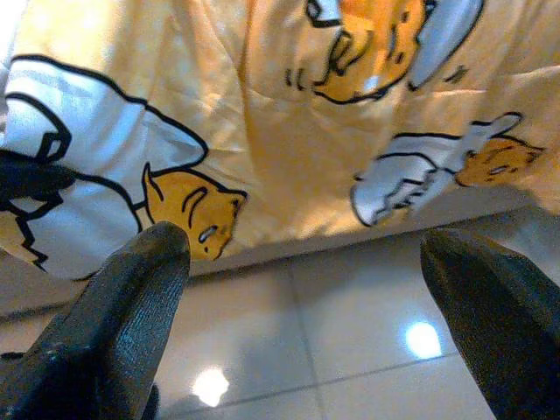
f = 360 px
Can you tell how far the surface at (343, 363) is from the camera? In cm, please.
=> 68 cm.
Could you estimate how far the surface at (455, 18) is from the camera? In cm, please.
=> 36 cm.
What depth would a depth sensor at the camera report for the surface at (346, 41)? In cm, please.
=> 34 cm.
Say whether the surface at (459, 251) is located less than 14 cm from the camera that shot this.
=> Yes.
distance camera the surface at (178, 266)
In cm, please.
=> 9 cm.
